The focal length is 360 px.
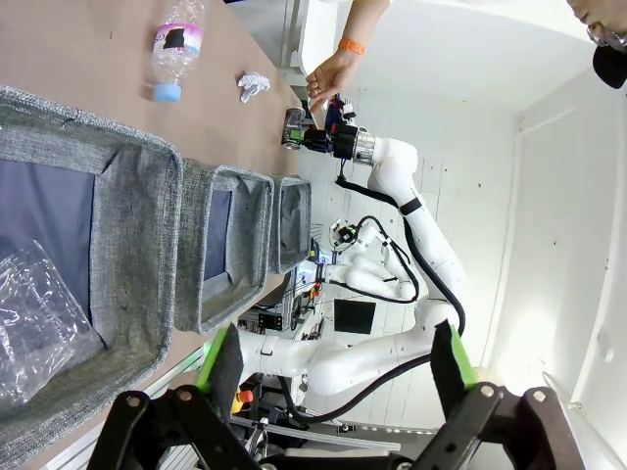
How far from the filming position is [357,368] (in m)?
0.89

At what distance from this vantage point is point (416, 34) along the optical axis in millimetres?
2332

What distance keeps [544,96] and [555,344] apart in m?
2.27

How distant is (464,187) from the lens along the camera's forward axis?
12.057ft

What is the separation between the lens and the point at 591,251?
79.87 inches

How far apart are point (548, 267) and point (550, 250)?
157mm

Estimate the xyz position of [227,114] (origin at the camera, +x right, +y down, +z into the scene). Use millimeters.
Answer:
(-159, -226, 595)

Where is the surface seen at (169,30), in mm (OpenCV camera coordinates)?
(-167, -238, 330)

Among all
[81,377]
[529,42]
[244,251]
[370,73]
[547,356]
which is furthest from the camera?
[370,73]

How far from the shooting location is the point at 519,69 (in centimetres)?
235.8

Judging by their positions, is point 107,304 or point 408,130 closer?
point 107,304

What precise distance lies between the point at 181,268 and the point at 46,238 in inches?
7.09

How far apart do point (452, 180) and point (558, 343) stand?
2.08 m

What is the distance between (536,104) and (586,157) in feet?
3.64

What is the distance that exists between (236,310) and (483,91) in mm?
3480

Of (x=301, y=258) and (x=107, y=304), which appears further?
(x=301, y=258)

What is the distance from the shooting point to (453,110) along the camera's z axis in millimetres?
3621

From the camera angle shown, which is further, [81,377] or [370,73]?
[370,73]

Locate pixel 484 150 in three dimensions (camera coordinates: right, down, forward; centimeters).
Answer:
(188.0, -101.2, 359.8)

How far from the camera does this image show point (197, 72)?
0.46 meters

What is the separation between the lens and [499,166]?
3578 millimetres

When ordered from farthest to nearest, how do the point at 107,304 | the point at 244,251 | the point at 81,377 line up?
the point at 244,251 > the point at 107,304 > the point at 81,377

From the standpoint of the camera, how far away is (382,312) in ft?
12.36
